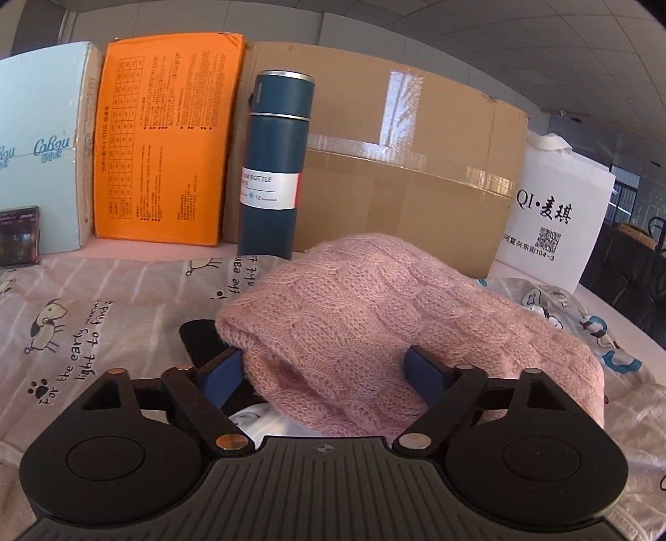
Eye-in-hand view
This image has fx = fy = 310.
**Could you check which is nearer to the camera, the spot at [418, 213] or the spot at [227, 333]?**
spot at [227, 333]

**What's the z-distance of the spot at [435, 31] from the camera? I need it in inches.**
107.2

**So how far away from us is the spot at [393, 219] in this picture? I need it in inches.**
15.7

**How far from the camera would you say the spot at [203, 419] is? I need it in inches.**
2.5

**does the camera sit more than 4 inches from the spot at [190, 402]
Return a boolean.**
False

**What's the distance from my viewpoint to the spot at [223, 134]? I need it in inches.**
12.9

